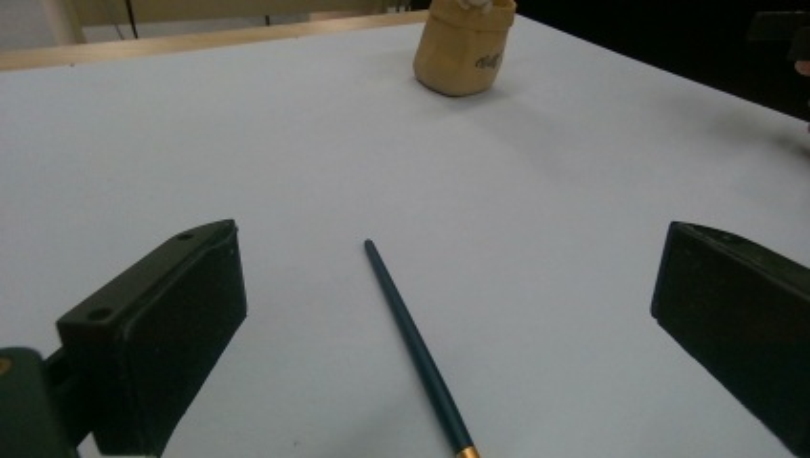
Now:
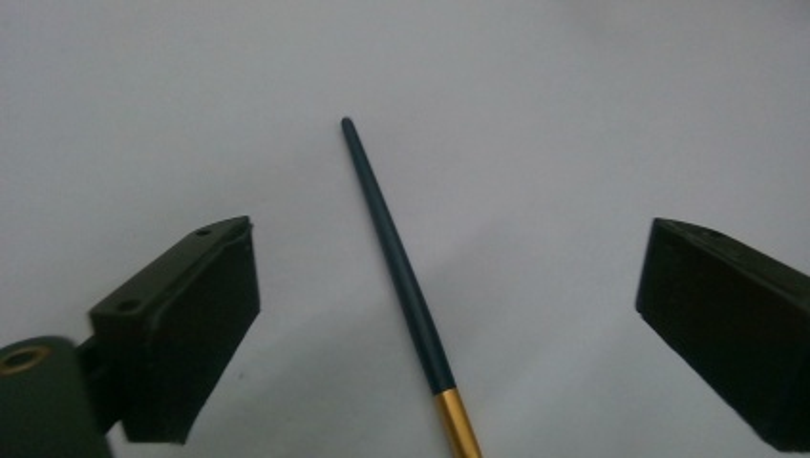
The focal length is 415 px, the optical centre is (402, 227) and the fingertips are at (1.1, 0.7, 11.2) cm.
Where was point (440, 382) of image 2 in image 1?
[460, 441]
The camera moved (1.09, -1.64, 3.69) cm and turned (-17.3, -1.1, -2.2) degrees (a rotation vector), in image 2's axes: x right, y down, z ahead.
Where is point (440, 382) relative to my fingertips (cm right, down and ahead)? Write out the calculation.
Match in image 1: (460, 441)
Lens distortion: small
Corrected for the turn = (460, 441) rotated by (17.3, 1.1, 2.2) degrees = (457, 302)
Disparity in y = 302 − 382 = -80 px
Pixels from centre = 302 − 227 = 75 px
Depth = (focal length × move down − pixels from centre × move ahead) ÷ disparity = (415 × (-1.64) − 75 × 3.69) ÷ (-80) = (-680.6 − 276.75) ÷ (-80) = -957.35 ÷ (-80) = 12.0 cm
Right of the camera = (x − centre x) × depth ÷ focal length = (440 − 402) × 12.0 ÷ 415 = 1.1 cm
Down from the camera = (y − centre y) × depth ÷ focal length = (382 − 227) × 12.0 ÷ 415 = 4.5 cm
Offset = (right, down, depth) − fingertips = (1.1, 4.5, 12.0) − (1.1, 0.7, 11.2) = (0.0, 3.8, 0.8) cm
If I closed now, would that point be between the fingertips? no
